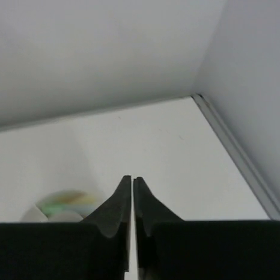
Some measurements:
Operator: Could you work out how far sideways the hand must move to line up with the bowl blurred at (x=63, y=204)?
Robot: left 10.9 centimeters
